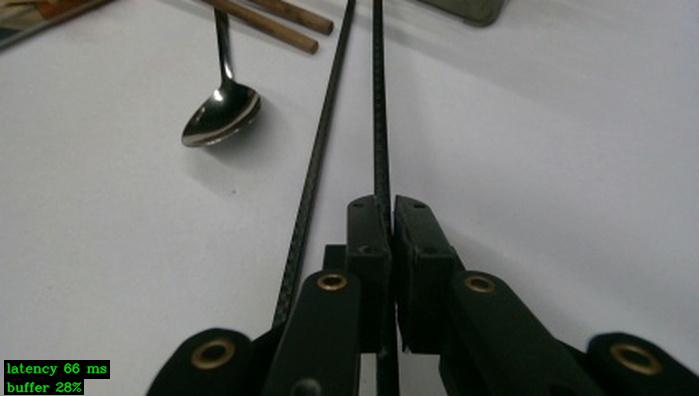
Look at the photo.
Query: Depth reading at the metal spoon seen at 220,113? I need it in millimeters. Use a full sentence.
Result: The picture puts the metal spoon seen at 220,113 at a depth of 147 millimeters.
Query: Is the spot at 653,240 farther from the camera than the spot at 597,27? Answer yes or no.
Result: no
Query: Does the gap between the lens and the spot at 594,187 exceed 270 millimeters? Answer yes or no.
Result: no
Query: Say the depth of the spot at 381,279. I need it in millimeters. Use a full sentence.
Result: From the viewpoint of this photo, the spot at 381,279 is 75 millimeters away.
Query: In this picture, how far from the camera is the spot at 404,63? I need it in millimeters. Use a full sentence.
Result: The camera depth at the spot at 404,63 is 176 millimeters.
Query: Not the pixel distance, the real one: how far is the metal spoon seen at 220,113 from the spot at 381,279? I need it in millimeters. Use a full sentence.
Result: The vector from the metal spoon seen at 220,113 to the spot at 381,279 has a length of 107 millimeters.
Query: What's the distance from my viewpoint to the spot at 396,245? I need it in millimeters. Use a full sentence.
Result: The spot at 396,245 lies at roughly 91 millimeters from the camera.
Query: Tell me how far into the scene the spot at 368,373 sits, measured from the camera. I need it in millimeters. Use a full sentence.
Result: The spot at 368,373 has a depth from the camera of 95 millimeters.
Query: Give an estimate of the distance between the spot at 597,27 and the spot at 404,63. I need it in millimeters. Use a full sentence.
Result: The vector from the spot at 597,27 to the spot at 404,63 has a length of 100 millimeters.
